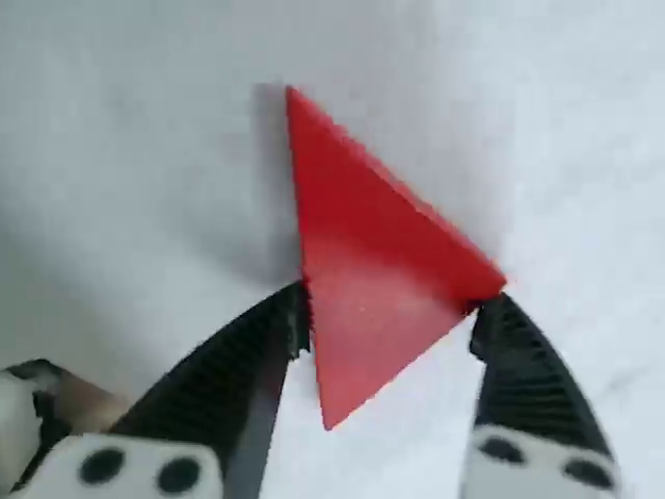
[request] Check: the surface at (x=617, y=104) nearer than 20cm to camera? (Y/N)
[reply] Y
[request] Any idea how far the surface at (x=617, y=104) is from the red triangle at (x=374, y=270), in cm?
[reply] 7.1cm
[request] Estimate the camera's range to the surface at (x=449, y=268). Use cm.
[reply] 13.0cm
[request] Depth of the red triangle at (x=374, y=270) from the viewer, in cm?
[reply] 12.9cm
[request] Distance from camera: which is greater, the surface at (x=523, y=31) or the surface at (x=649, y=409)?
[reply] the surface at (x=649, y=409)
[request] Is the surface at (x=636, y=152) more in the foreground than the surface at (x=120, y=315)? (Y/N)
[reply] Y
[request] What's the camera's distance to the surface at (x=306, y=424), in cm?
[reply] 16.6cm
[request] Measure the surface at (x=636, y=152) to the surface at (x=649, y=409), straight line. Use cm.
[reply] 9.2cm
